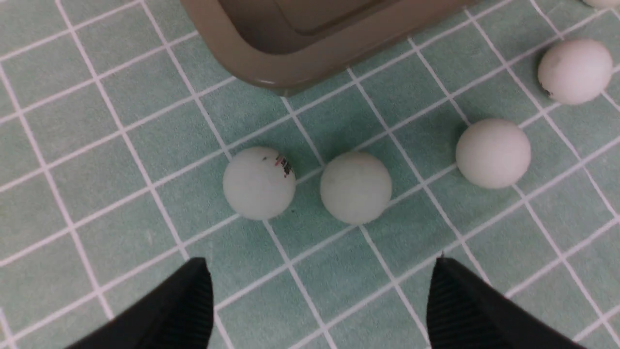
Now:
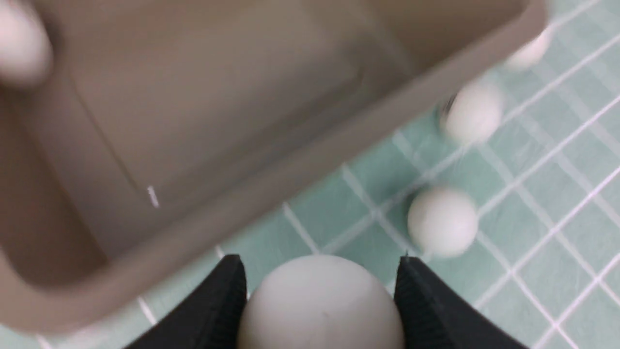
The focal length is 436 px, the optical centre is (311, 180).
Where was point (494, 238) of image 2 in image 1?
out of view
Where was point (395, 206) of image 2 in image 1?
[525, 60]
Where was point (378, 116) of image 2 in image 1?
out of view
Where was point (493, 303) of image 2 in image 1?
[615, 154]
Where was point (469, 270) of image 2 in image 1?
[594, 124]
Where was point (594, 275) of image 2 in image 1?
out of view
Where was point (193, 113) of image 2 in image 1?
out of view
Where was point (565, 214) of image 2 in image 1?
out of view
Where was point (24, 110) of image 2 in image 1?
out of view
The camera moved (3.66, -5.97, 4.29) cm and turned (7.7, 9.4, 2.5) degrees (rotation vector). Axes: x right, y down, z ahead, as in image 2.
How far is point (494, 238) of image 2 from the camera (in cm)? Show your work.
Match in image 1: out of view, so can't triangulate
Depth ≈ 28.7 cm
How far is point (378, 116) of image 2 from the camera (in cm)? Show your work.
Match in image 1: out of view, so can't triangulate
Depth ≈ 19.4 cm
